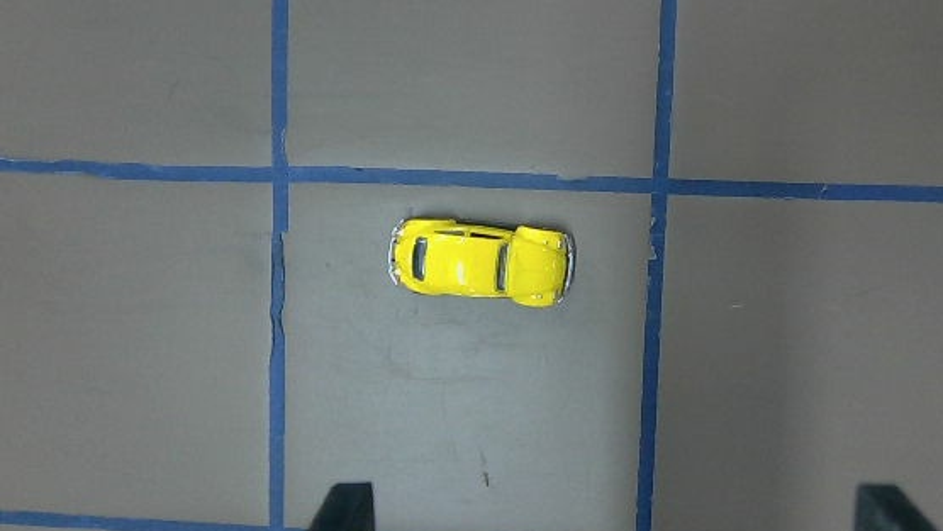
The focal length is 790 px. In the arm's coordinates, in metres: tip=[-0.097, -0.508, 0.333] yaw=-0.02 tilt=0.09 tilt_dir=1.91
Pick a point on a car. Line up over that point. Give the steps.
Car: pixel (485, 263)
Spot straight below the gripper: (588, 294)
Error right in the picture ≈ -0.060 m
Error up in the picture ≈ 0.024 m
Picture right, in the arm's axes = (cos(yaw), sin(yaw)) = (cos(-0.02), sin(-0.02)) = (1.000, -0.020)
Picture up, in the arm's axes = (-sin(yaw), cos(yaw)) = (0.020, 1.000)
Move = error right * picture right + error up * picture up = -0.060 * (1.000, -0.020) + 0.024 * (0.020, 1.000) = (-0.060, 0.025) m
New position = tip + move = (-0.097, -0.508) + (-0.060, 0.025) = (-0.157, -0.483) m
Length of the move = sqrt((-0.060)^2 + 0.025^2) = 0.065 m
Lined up already (within 0.02 m)? 0.065 >= 0.02, so no
